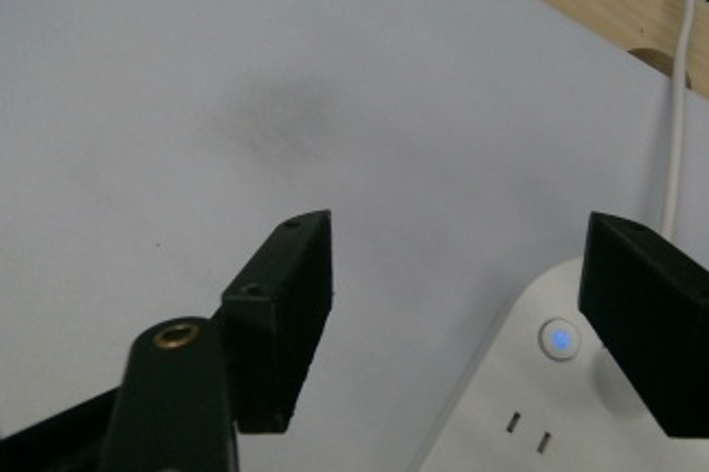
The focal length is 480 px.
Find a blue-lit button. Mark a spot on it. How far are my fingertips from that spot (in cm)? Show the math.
Where the fingertips would meet: at (447, 236), depth: about 11.2 cm
Blue-lit button: at (560, 341), depth: about 18.4 cm
Ahead = object depth - fingertip depth = 18.4 - 11.2 = 7.2 cm
Right of the fingertips: about 5.0 cm
Down from the fingertips: about 4.5 cm
Total distance = sqrt(ahead^2 + right^2 + down^2) = sqrt(7.2^2 + 5.0^2 + 4.5^2) = 9.9 cm
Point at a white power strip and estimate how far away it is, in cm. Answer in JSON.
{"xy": [547, 411], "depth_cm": 17.5}
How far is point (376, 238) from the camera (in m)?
0.23
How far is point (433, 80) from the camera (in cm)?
26.5
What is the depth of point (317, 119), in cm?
25.3
